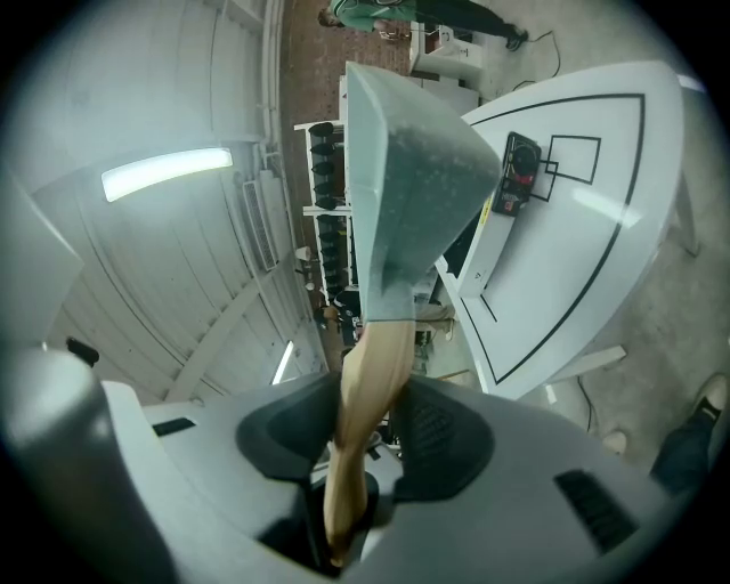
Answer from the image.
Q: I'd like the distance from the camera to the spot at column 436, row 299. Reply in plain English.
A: The spot at column 436, row 299 lies at roughly 267 cm from the camera.
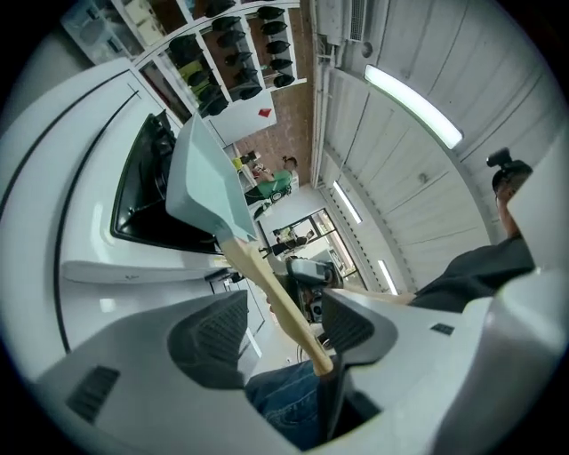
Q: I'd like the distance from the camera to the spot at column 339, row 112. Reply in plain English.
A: The spot at column 339, row 112 lies at roughly 214 cm from the camera.
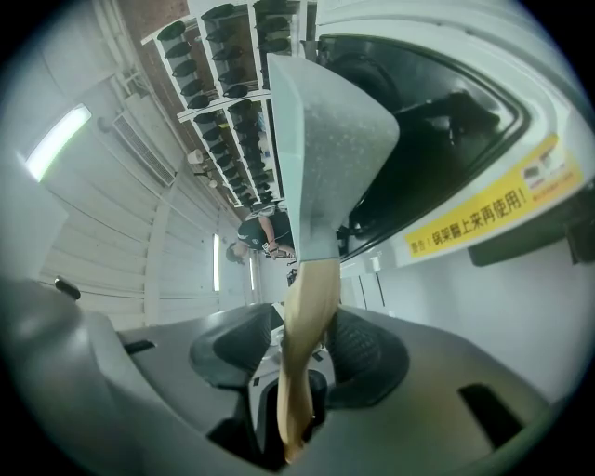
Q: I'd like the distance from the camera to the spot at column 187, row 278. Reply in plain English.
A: The spot at column 187, row 278 lies at roughly 216 cm from the camera.
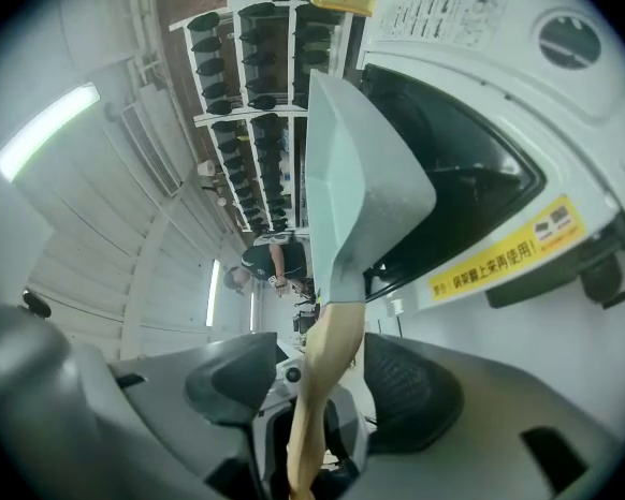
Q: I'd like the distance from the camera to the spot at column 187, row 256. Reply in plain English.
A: The spot at column 187, row 256 lies at roughly 246 cm from the camera.
